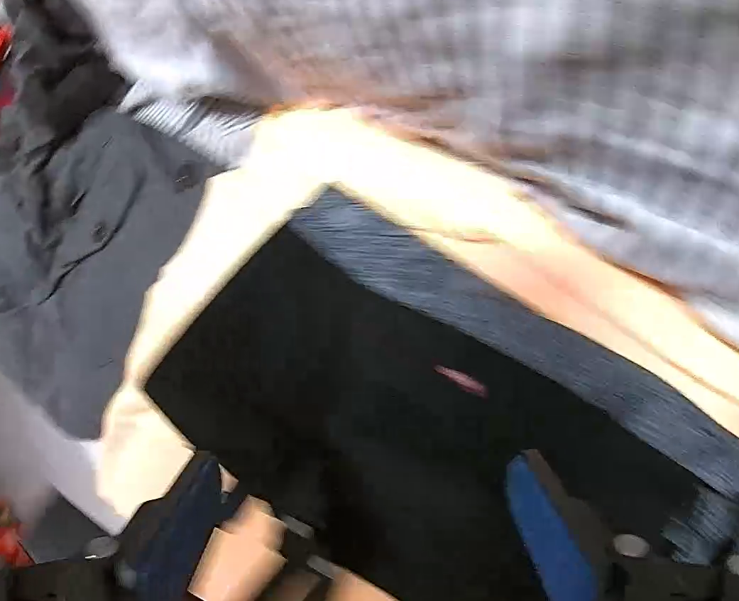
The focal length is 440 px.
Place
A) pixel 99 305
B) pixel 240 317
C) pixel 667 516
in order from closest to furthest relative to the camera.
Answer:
pixel 667 516 < pixel 240 317 < pixel 99 305

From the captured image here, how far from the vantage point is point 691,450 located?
187 millimetres

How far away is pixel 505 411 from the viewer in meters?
0.232

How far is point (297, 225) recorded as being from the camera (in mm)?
300

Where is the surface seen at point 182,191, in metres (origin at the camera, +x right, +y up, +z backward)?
(-0.171, 0.103, -0.373)

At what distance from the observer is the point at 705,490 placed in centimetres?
18.1

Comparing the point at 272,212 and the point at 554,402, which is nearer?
the point at 554,402

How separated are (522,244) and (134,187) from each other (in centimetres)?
39.5

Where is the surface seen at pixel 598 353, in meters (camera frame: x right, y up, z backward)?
(0.123, -0.026, -0.214)

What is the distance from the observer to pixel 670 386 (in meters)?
0.193

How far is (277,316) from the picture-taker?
0.967ft

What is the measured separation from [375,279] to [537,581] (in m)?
0.209

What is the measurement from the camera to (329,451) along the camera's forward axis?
26.5 centimetres

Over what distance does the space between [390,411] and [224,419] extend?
0.356 ft

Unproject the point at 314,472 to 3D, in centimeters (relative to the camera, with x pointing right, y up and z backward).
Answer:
(-3.1, -9.6, -23.3)

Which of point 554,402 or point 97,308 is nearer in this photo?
point 554,402

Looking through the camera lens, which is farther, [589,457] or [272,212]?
[272,212]

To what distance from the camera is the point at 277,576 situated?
0.537ft

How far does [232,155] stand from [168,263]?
0.110 meters

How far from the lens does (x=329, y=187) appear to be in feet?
0.950

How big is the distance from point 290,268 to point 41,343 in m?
0.419

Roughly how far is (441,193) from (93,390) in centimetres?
40.0

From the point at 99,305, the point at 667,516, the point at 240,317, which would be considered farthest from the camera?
the point at 99,305
